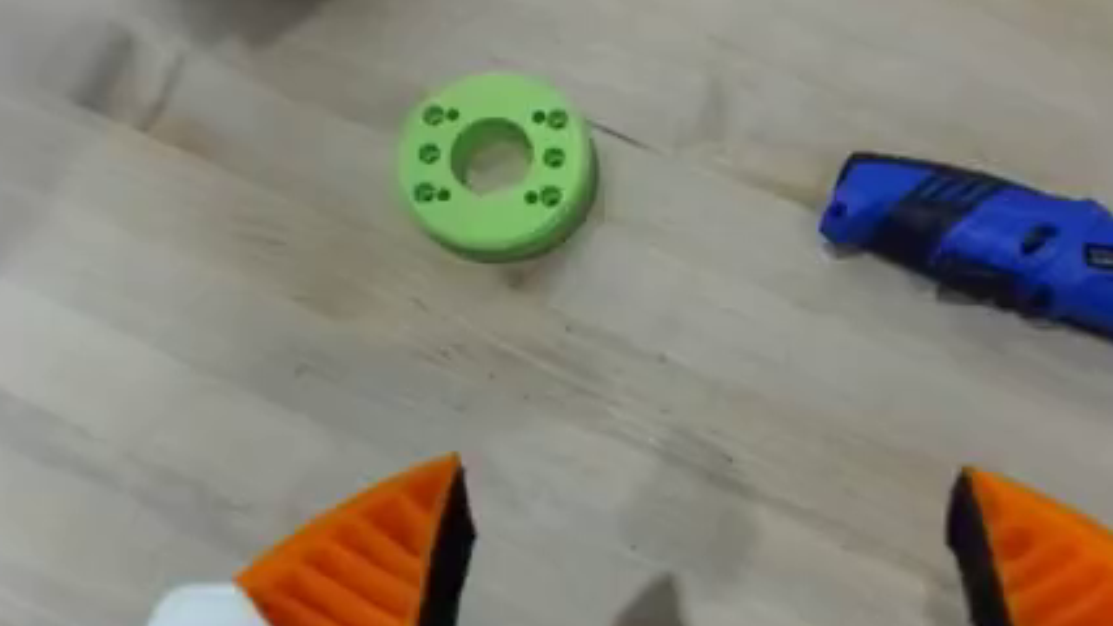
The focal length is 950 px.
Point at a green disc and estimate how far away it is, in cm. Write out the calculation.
Position in the image: (501, 225)
Endpoints: (400, 168), (595, 168)
Size in pixels = 595 - 400 = 195 px
True size ≈ 8.9 cm
Distance = focal length × true size / size in pixels = 950 × 8.9 / 195 = 43.4 cm
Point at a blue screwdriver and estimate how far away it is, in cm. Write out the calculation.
Position in the image: (1036, 251)
Endpoints: (1077, 323), (1108, 213)
Size in pixels = √((1108 - 1077)² + (323 - 213)²) = 114 px
True size ≈ 4.7 cm
Distance = focal length × true size / size in pixels = 950 × 4.7 / 114 = 39.2 cm
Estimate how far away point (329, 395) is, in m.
0.43
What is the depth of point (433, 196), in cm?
43.6
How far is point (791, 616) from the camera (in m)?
0.41
